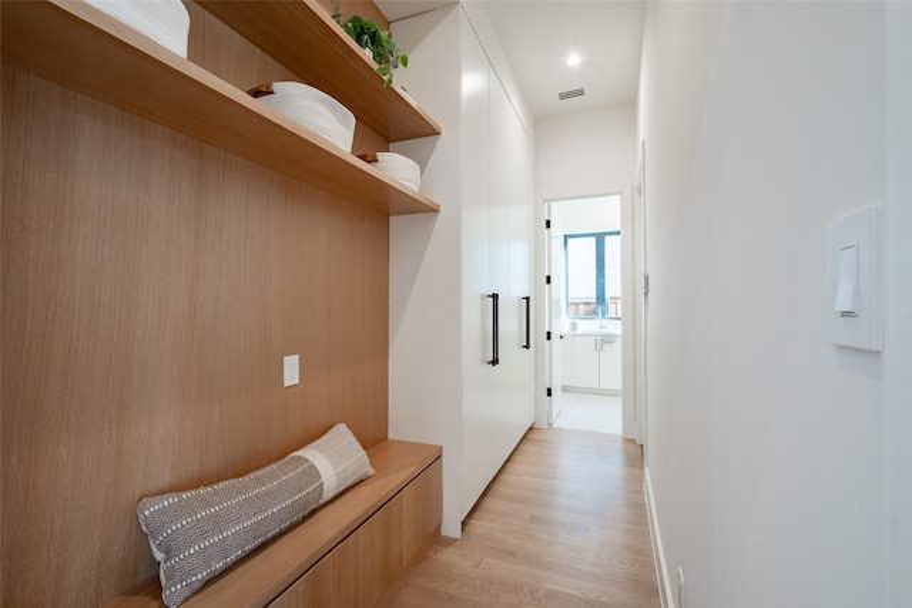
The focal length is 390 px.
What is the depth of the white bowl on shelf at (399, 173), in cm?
175.9
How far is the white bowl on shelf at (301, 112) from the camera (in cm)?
123.3
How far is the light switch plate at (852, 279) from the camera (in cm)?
35.8
